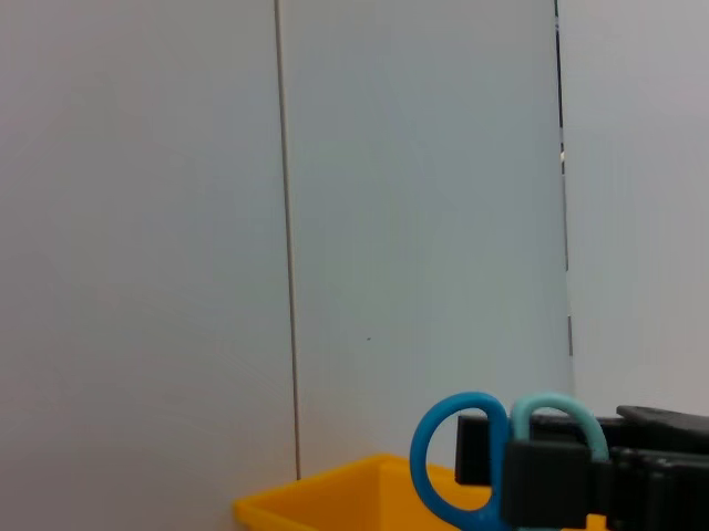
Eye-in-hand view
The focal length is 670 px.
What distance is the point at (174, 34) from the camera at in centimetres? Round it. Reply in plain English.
I'd say 40 centimetres.
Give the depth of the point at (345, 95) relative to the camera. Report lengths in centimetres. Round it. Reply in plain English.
Maybe 50 centimetres.
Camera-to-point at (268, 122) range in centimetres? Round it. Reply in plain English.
Somewhere near 45 centimetres.
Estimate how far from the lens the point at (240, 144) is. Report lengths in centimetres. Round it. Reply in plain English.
Around 43 centimetres.
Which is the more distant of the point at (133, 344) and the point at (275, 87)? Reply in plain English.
The point at (275, 87) is farther.
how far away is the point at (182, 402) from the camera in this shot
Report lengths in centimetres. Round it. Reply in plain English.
Roughly 40 centimetres from the viewpoint.
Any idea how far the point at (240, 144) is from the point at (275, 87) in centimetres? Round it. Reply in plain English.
It comes to 5 centimetres.
